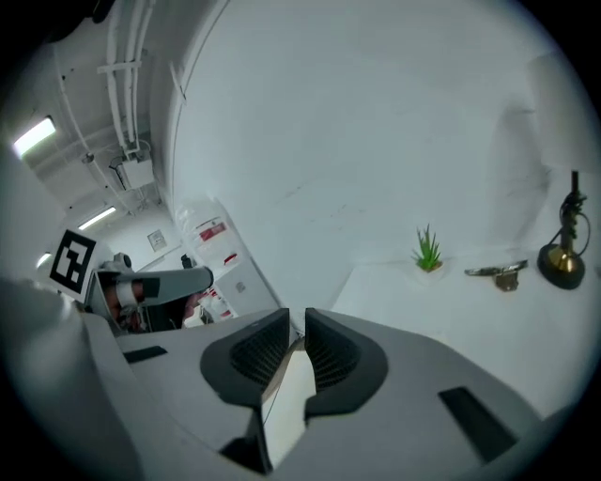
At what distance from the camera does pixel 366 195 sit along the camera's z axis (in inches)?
13.58

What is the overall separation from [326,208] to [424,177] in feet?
0.917

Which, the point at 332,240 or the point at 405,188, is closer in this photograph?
the point at 405,188

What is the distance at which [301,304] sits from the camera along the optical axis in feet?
2.667

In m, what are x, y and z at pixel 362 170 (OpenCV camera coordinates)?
(0.158, -0.170, 0.322)

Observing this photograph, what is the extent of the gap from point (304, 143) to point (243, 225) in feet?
1.928

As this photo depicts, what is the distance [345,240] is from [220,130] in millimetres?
775

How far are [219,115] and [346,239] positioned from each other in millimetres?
812

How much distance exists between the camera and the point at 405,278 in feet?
0.985

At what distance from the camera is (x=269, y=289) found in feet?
3.188

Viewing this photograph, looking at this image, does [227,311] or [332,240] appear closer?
[332,240]

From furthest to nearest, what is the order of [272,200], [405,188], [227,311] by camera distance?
[227,311]
[272,200]
[405,188]

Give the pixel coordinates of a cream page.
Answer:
(287, 413)

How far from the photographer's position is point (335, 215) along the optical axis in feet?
1.403

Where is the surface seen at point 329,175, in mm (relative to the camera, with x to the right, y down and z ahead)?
(84, -178, 379)

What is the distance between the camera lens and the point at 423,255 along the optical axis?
9.49 inches

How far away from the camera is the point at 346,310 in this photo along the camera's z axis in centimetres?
31.4

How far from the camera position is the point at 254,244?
82.5 centimetres
